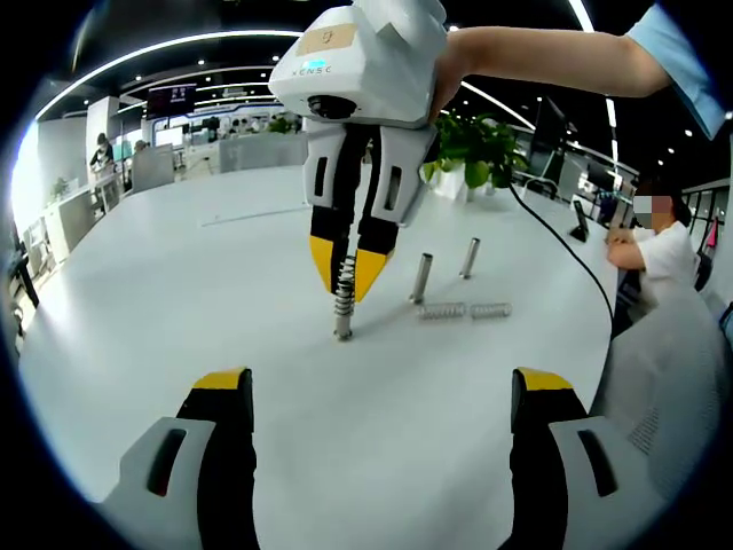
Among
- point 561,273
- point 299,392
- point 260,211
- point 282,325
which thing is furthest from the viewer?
point 260,211

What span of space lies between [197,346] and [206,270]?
0.135 meters

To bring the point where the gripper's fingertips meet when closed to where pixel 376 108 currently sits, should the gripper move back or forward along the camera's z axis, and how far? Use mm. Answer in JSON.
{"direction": "back", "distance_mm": 32}

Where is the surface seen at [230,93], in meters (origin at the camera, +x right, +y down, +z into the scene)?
(-3.473, -4.147, 3.860)

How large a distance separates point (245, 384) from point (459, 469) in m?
0.143

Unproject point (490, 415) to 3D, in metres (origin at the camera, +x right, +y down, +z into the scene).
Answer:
(0.090, 0.116, 0.150)

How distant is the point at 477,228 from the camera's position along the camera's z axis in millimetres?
514

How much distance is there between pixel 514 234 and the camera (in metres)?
0.527

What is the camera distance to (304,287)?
268 mm

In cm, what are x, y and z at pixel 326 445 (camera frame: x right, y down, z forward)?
(-3.3, 11.6, 12.5)

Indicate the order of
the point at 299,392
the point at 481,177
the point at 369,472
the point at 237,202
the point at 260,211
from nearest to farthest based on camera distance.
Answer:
the point at 369,472 < the point at 299,392 < the point at 260,211 < the point at 237,202 < the point at 481,177

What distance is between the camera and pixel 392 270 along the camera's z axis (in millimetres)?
318

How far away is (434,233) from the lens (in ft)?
1.487

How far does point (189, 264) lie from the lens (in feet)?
0.896

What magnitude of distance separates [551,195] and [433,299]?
193.9 centimetres

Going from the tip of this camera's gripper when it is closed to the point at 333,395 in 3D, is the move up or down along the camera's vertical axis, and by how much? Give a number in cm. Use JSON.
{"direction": "down", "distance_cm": 3.6}

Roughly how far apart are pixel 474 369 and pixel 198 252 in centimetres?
39.6

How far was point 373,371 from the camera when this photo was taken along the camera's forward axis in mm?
184

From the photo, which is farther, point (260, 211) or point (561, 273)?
point (260, 211)

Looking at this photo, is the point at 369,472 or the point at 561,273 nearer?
the point at 369,472

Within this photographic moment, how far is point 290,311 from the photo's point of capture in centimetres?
23.1

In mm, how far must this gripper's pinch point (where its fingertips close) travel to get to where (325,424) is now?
66

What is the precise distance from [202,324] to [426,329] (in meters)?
0.228

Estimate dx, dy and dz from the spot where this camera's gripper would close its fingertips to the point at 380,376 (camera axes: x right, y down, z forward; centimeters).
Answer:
(0.0, 2.8, 6.5)

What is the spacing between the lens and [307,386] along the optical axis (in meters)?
0.163

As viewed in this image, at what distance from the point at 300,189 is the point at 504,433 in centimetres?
67.8

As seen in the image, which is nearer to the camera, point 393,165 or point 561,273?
point 393,165
